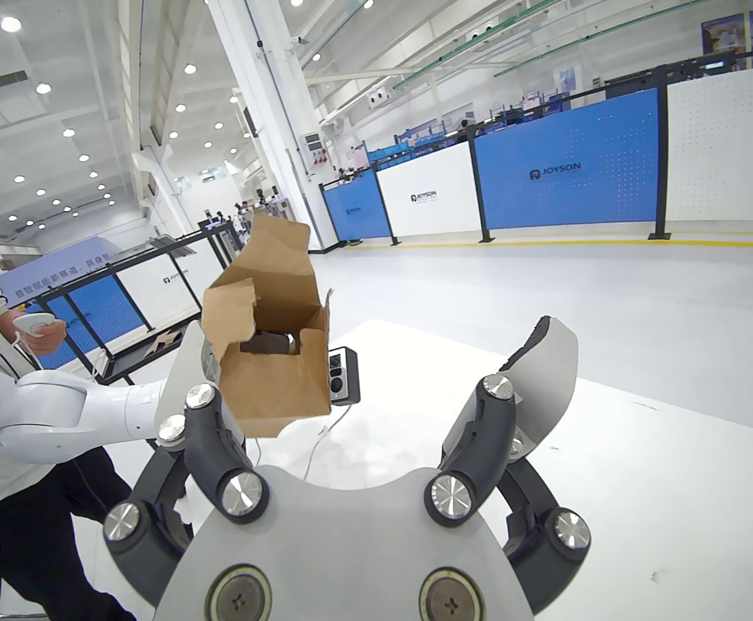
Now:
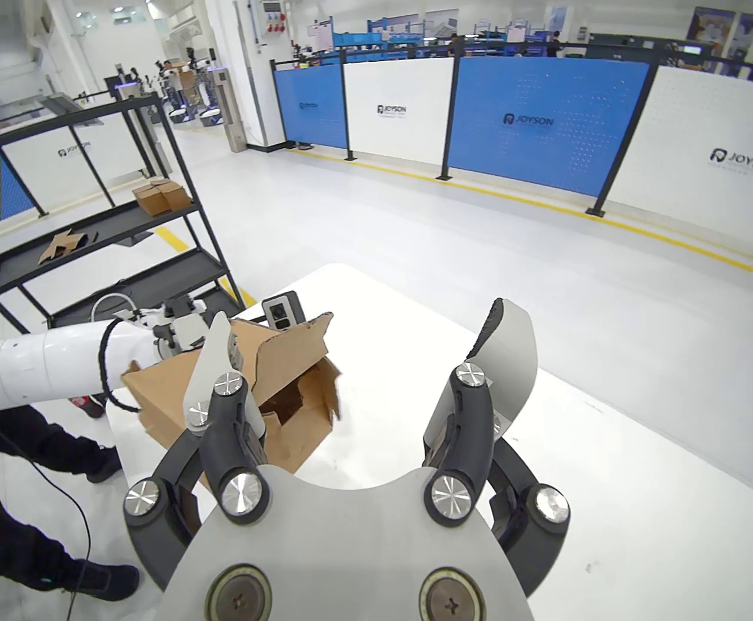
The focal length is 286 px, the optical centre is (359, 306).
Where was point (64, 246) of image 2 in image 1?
[164, 342]
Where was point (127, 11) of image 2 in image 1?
[211, 171]
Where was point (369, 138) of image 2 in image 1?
[409, 223]
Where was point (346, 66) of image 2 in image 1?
[378, 173]
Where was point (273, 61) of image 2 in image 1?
[321, 184]
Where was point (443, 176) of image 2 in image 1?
[486, 239]
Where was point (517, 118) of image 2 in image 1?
[543, 171]
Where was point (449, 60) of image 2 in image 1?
[464, 144]
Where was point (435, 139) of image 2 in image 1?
[467, 210]
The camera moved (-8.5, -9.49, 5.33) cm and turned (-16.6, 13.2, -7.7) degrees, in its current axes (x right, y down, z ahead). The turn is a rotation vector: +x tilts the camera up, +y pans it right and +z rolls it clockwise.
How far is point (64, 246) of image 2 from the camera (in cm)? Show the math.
Match in image 1: (164, 342)
Lens distortion: too large to triangulate
Depth by eye: about 100.3 cm
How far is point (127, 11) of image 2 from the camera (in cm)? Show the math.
Match in image 1: (211, 171)
Lens distortion: too large to triangulate
Depth by eye: about 343.3 cm
